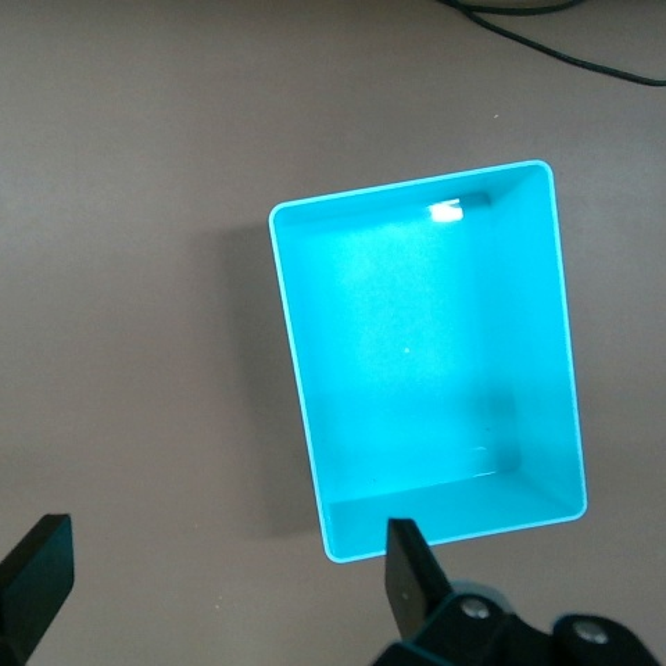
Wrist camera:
Horizontally speaking, is the turquoise bin at 422,285 right of the tool tip? Yes.
vertical offset of the turquoise bin at 422,285 from the tool axis in the end effector's frame (millimetres)? A rough figure will do. 66 millimeters up.
